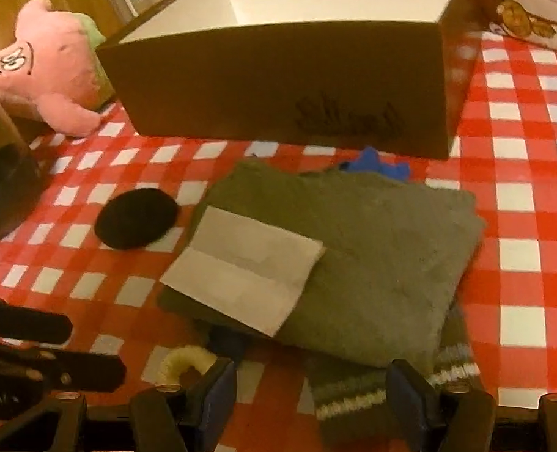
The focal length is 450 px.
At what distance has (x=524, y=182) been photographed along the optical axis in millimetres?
303

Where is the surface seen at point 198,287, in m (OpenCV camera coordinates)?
(-0.047, 0.035, 0.263)

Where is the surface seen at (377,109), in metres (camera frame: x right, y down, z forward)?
(0.074, -0.089, 0.333)

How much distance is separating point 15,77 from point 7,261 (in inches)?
9.11

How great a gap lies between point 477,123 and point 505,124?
0.99 inches

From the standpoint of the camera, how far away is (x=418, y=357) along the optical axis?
0.193 m

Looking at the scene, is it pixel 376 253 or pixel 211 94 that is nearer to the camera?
pixel 376 253

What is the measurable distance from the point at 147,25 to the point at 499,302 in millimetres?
454

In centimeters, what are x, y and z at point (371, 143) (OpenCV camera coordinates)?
(7.5, -6.7, 36.3)

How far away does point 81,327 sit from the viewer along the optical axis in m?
0.326

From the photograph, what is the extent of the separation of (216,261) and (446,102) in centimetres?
19.2

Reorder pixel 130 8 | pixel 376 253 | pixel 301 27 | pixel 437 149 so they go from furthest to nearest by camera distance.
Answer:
pixel 130 8, pixel 437 149, pixel 301 27, pixel 376 253

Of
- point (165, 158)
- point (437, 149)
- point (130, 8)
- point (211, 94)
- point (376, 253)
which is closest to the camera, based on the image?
point (376, 253)

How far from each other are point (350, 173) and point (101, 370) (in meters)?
0.201

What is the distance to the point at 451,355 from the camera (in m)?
0.206

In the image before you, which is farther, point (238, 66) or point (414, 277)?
point (238, 66)

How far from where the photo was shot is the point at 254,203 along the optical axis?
0.300 meters

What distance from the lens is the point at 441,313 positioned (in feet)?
0.666

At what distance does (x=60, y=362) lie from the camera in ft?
0.566

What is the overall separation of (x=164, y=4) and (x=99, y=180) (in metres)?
0.222

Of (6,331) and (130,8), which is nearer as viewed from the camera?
(6,331)

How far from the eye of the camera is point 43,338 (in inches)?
8.96

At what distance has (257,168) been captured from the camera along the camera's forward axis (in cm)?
32.8
